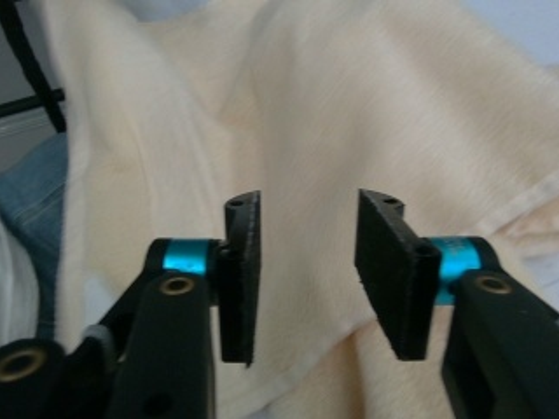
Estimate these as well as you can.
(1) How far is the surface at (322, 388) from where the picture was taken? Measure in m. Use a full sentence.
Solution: Seen from the camera, the surface at (322, 388) lies at a depth of 0.164 m.
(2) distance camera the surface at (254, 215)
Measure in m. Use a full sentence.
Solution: The surface at (254, 215) has a depth from the camera of 0.096 m.
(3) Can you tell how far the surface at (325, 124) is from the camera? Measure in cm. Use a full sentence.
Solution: The camera sees the surface at (325, 124) at a depth of 23.0 cm.
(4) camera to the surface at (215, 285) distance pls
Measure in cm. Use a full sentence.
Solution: The camera is separated from the surface at (215, 285) by 7.7 cm.
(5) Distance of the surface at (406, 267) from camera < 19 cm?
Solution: Yes.
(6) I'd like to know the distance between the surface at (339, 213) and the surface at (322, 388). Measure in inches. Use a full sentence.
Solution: The surface at (339, 213) and the surface at (322, 388) are 3.3 in apart.
